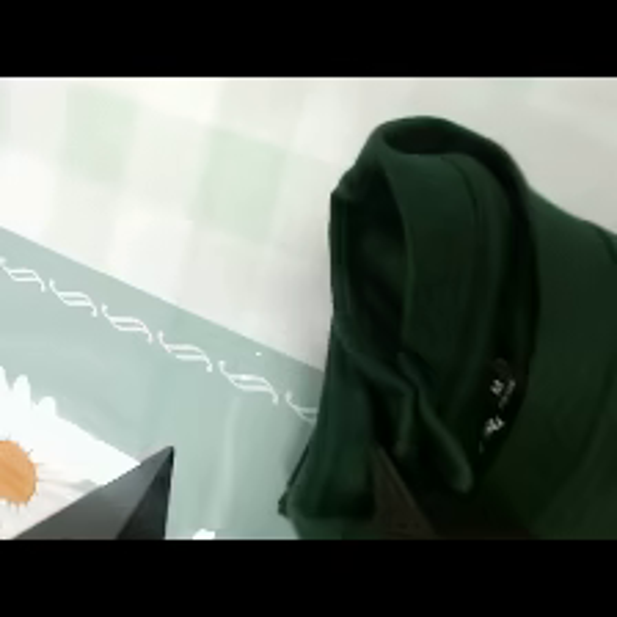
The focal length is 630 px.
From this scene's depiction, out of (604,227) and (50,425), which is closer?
(604,227)

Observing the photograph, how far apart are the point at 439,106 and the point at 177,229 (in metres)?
0.120

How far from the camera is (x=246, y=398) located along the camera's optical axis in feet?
0.910

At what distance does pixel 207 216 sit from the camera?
0.269 meters

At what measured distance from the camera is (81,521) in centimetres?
13.7

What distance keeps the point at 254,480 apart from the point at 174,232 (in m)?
0.116

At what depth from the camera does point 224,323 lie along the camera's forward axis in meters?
0.275

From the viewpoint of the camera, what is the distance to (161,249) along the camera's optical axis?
284 millimetres

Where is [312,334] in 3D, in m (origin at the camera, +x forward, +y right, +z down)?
(0.255, 0.018, -0.003)

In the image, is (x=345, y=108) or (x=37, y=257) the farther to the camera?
(x=37, y=257)

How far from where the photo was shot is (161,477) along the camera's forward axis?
174 millimetres

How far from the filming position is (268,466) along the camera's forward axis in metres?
0.278

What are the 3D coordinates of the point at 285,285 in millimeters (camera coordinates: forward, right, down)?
(257, 7, -24)

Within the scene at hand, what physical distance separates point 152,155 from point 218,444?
0.435ft

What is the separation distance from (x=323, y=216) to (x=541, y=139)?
7.9 cm

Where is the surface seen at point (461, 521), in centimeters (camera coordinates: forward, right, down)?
(13.9, 4.3, 4.0)

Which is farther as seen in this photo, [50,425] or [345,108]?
[50,425]

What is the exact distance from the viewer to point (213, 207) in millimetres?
267

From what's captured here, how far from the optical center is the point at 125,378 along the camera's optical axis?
30.6 cm

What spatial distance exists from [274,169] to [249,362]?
0.267 ft

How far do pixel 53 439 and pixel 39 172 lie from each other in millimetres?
137
